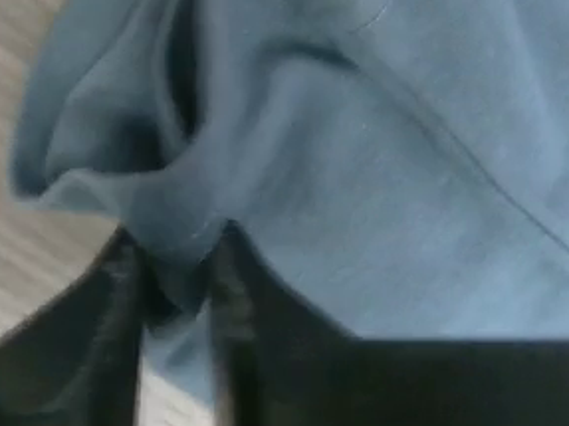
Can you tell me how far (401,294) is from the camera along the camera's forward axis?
0.169 metres

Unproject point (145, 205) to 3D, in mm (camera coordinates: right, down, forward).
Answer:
(-24, -1, 135)

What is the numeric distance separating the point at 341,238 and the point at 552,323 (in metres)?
0.056

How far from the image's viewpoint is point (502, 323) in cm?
17.9

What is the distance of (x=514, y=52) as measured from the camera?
15.0 cm

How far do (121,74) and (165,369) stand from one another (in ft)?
0.203

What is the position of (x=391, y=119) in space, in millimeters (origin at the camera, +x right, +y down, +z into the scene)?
(20, -18, 153)

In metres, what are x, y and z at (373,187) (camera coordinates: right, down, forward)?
(0.017, -0.005, 0.158)

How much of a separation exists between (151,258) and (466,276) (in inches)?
2.76

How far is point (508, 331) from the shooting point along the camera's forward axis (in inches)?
7.09

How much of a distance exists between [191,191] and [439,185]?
0.053 meters

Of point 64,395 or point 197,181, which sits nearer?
point 64,395

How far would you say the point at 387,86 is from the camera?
0.148m

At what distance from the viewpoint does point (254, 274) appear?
11.3 cm

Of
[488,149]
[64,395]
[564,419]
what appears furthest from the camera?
[488,149]

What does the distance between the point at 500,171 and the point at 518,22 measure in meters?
0.029

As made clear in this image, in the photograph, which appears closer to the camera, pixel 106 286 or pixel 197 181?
pixel 106 286

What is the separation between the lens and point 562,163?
166mm

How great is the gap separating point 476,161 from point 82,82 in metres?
0.078

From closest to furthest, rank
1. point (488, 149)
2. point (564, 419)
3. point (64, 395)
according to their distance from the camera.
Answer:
point (564, 419) < point (64, 395) < point (488, 149)

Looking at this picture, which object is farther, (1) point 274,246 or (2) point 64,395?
(1) point 274,246

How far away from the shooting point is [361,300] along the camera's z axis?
0.549 ft

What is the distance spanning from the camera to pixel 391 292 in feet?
0.553
